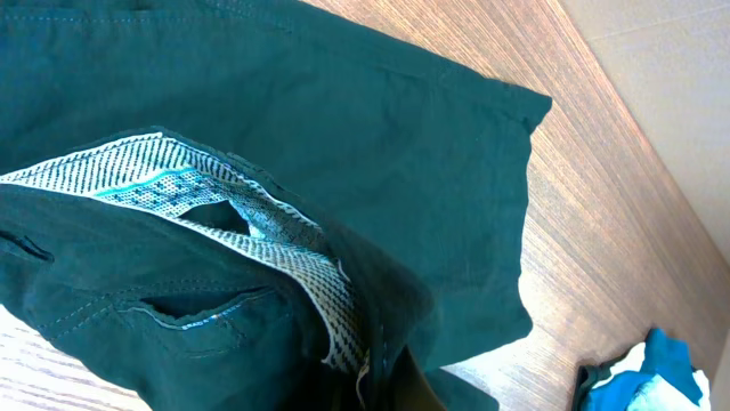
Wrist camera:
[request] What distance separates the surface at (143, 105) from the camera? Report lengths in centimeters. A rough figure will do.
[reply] 23 centimeters
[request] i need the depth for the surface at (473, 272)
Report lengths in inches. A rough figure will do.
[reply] 15 inches
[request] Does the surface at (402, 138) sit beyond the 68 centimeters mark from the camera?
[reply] no
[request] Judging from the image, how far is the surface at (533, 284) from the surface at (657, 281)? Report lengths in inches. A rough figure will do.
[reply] 13 inches
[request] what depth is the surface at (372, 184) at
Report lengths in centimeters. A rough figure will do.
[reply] 32 centimeters
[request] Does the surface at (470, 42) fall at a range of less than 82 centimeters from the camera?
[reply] yes
